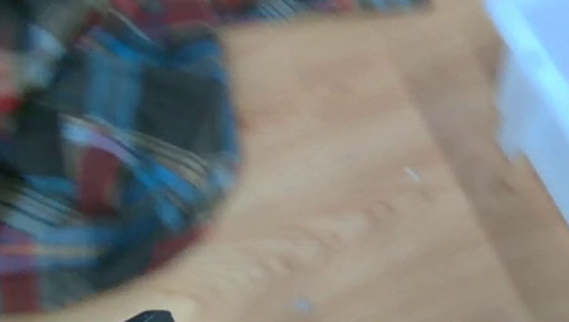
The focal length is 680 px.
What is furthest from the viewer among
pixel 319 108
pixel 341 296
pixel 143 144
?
pixel 319 108

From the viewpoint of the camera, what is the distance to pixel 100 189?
31.6cm

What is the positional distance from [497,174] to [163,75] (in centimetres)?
16.9

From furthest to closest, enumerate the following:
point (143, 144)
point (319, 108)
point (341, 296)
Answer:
point (319, 108) > point (143, 144) > point (341, 296)

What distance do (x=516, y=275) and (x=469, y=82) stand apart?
0.344ft

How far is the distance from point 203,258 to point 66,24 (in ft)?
0.433

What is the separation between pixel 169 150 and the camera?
0.329m

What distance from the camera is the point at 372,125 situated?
13.47 inches

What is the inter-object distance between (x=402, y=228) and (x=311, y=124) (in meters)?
0.073

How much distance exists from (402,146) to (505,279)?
0.083 metres

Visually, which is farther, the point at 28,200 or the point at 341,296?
the point at 28,200

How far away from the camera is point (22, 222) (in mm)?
328

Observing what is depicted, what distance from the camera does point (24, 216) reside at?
1.086 feet

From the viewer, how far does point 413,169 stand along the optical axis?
0.328m

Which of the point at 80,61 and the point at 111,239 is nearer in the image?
the point at 111,239

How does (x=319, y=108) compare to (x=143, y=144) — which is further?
(x=319, y=108)

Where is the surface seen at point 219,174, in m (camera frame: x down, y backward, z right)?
(0.007, -0.335, -0.030)

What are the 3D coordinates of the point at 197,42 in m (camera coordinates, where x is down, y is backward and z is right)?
(-0.057, -0.354, -0.042)

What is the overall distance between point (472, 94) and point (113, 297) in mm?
202

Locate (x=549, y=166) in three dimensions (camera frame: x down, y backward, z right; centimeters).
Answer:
(0.2, -29.2, 11.9)

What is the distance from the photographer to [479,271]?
0.299 m

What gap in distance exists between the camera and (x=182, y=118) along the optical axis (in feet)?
1.103

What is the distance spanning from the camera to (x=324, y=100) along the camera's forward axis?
35.4cm
